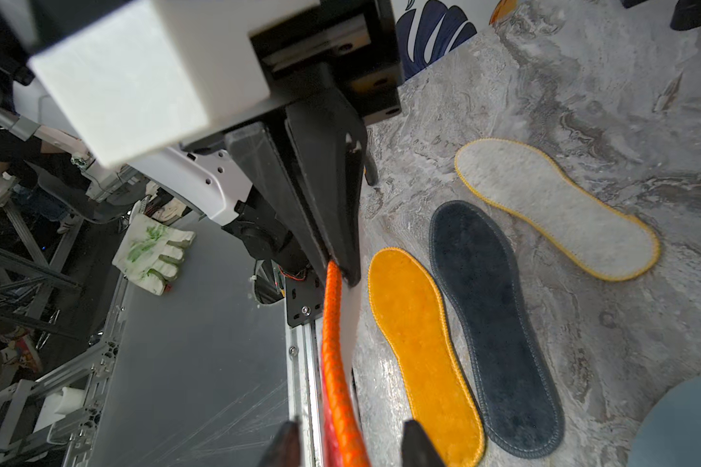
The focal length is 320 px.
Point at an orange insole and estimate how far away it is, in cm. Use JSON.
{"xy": [407, 305], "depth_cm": 36.9}
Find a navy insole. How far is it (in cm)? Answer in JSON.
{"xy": [474, 267], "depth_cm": 35.0}
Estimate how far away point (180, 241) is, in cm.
68.1
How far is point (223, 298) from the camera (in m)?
0.543
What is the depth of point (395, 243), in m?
0.426
